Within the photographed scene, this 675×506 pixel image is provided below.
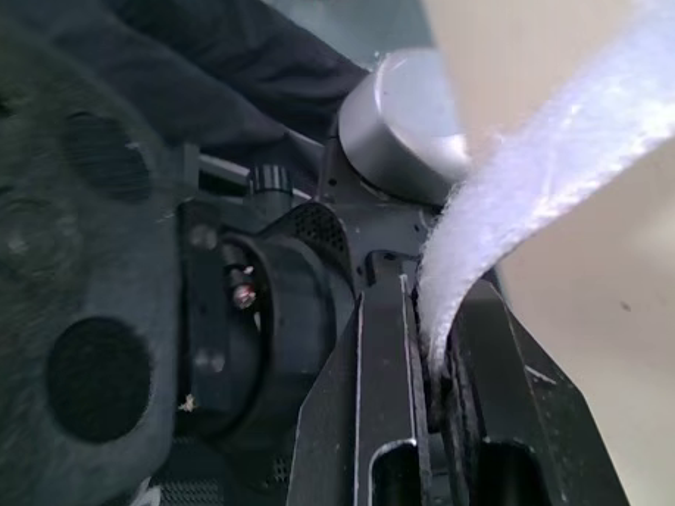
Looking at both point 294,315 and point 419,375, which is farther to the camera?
point 294,315

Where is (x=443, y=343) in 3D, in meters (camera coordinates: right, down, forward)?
(0.014, 0.012, 0.077)

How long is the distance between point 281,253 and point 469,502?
105 millimetres

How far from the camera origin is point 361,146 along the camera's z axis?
0.319 m

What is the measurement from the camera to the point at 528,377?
69mm

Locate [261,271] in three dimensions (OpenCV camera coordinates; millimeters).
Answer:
(-20, 5, 152)

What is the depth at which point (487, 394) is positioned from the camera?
2.62 inches

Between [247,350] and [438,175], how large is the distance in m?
0.197

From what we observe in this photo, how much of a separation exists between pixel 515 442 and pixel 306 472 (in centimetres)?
2.3

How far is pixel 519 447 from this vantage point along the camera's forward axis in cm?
6.1

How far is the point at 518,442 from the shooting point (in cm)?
6.1

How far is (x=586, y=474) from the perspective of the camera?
59mm

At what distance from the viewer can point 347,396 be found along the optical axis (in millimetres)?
69

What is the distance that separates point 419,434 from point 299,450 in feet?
0.046

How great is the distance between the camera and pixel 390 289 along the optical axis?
0.082 metres

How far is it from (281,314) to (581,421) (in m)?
0.094

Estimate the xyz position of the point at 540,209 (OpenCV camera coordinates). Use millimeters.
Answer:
(26, -6, 72)

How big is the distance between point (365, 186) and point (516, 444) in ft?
0.903

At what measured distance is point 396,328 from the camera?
7.6cm
